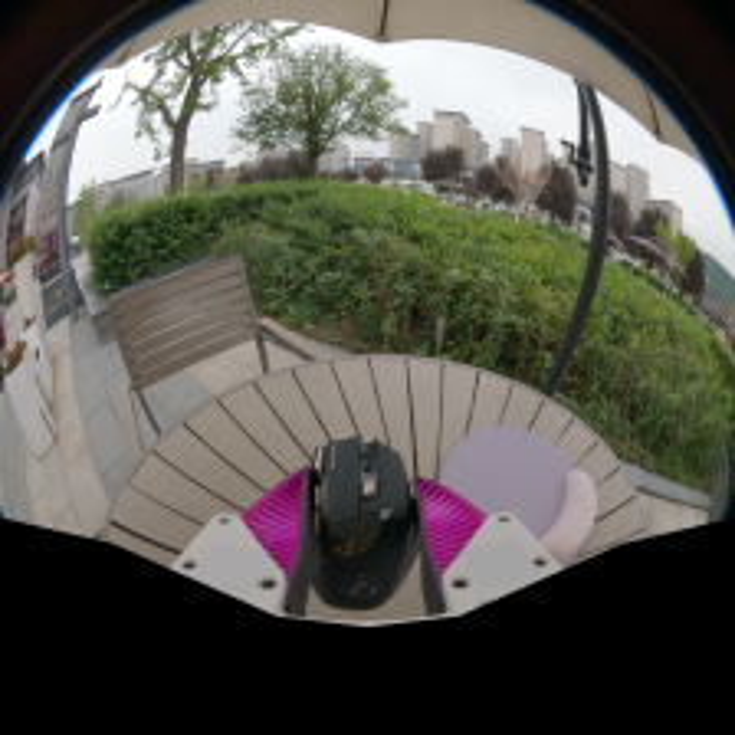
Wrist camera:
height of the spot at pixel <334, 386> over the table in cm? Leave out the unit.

0.0

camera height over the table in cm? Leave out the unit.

31.3

